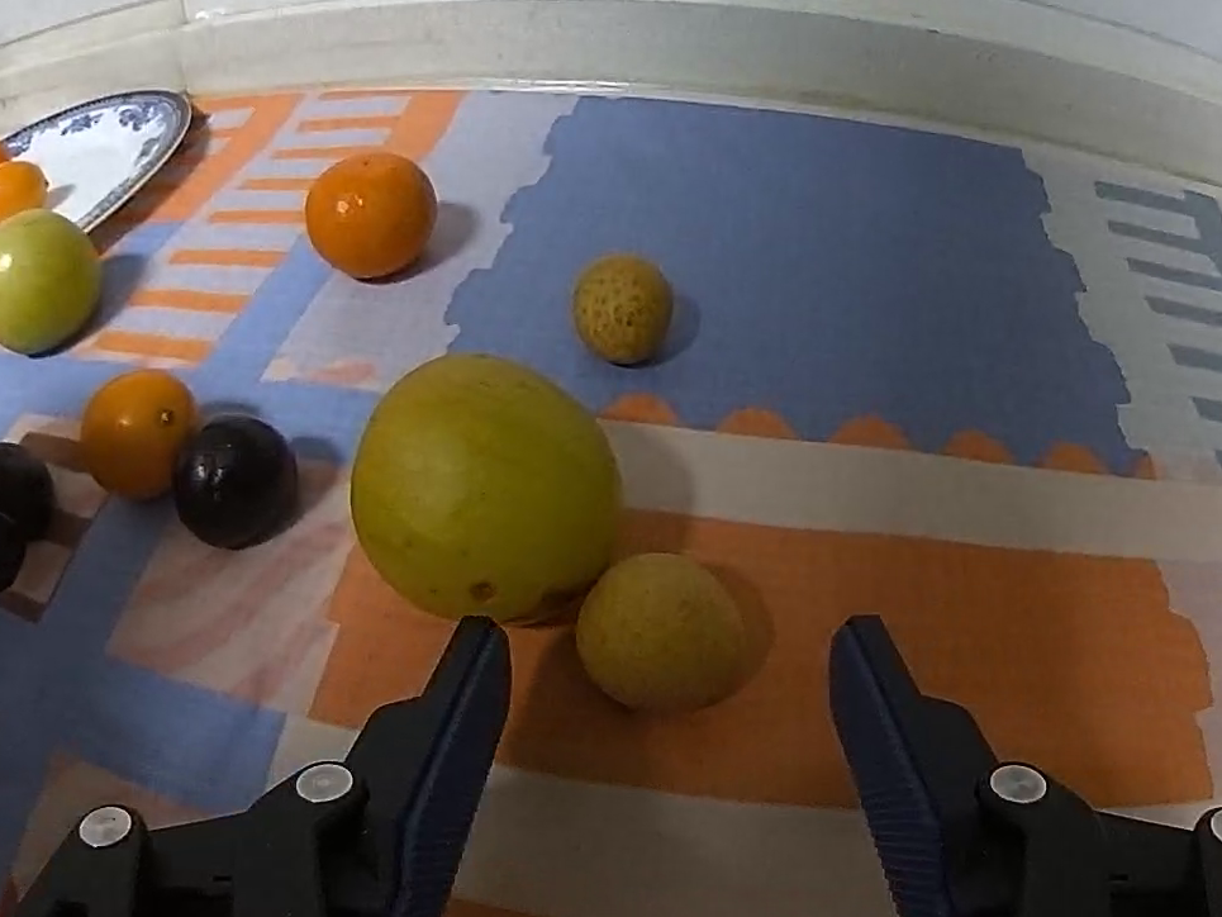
The real width of the small yellow fruit @ (660, 635) is roughly 2.7 cm.
The estimated depth of the green fruit @ (484, 492) from the camera is 12.0 cm.
